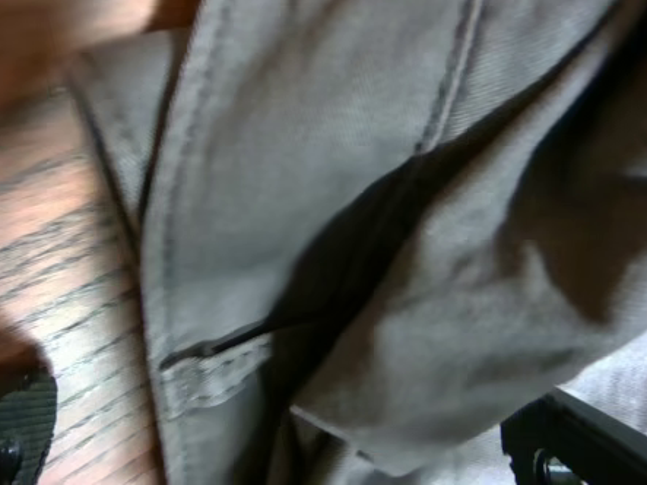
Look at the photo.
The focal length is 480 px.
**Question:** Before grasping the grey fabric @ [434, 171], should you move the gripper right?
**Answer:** yes

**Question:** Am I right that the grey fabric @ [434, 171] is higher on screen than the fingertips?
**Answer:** yes

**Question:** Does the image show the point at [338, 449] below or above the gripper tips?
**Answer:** below

